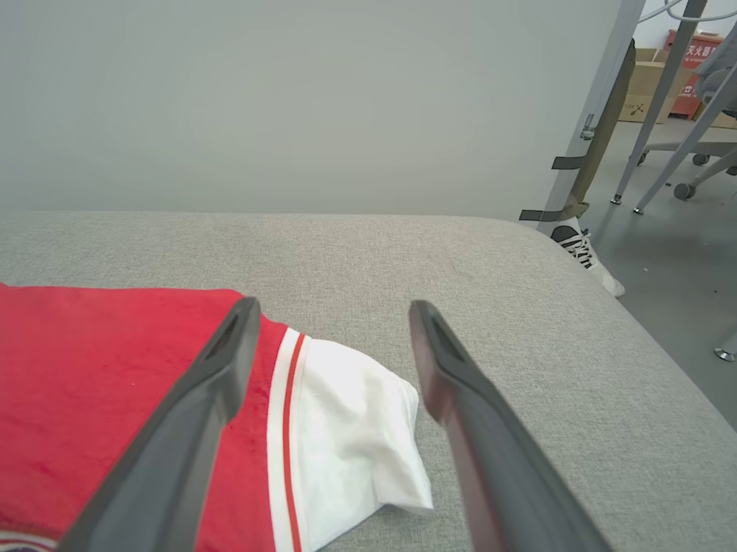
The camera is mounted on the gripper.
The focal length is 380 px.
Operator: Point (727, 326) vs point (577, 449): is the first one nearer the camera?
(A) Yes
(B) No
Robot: B
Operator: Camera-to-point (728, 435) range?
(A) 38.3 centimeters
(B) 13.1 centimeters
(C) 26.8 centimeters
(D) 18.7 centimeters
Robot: C
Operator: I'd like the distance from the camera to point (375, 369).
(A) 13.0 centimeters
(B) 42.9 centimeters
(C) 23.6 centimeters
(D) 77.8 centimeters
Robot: C
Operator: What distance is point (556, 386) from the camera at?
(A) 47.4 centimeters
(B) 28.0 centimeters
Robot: B
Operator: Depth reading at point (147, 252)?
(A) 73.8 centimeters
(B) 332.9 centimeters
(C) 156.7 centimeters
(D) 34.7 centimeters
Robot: D
